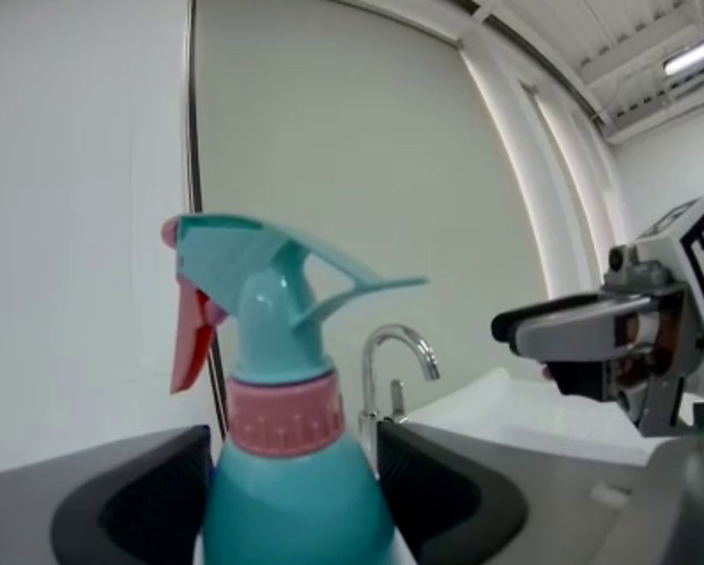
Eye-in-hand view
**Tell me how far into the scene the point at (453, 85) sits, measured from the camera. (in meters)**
It's 1.260 m away.

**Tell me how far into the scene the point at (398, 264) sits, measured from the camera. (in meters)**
It's 0.806 m away.

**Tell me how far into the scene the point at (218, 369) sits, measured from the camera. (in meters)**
It's 0.502 m away.

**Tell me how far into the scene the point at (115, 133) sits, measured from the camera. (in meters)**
It's 0.338 m away.

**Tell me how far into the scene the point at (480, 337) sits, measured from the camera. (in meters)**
It's 0.933 m away.

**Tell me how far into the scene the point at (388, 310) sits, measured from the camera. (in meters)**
It's 0.755 m away.

